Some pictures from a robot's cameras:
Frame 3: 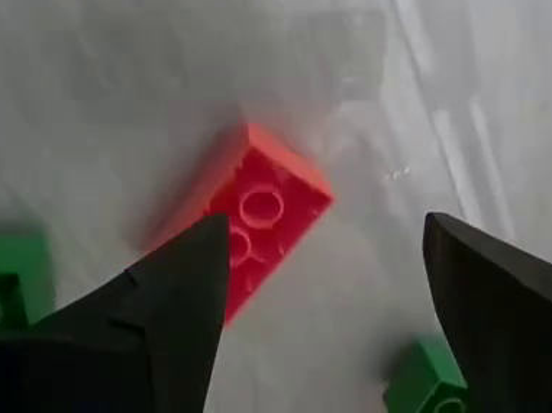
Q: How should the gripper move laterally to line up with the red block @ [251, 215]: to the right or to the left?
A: left
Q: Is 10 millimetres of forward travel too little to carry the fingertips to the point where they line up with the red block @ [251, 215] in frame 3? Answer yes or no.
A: yes
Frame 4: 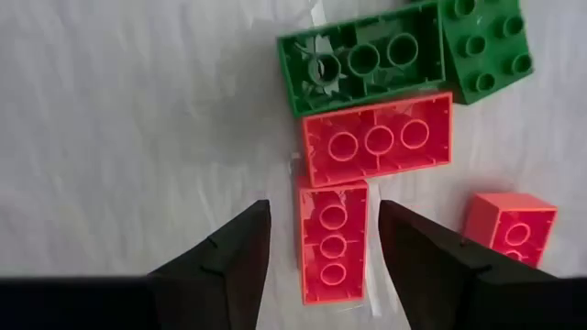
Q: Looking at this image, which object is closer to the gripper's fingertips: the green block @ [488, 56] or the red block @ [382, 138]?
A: the red block
